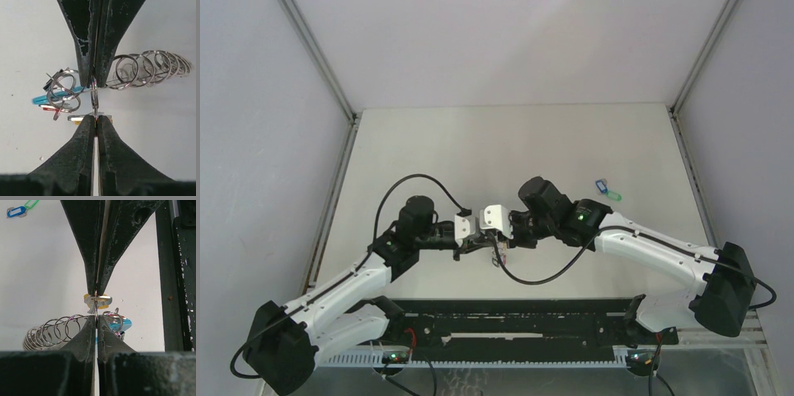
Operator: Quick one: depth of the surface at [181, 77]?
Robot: 13.3 inches
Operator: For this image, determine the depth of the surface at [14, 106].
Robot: 11.8 inches
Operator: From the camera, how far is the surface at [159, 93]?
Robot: 13.1 inches
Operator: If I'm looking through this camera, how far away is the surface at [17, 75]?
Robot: 11.8 inches
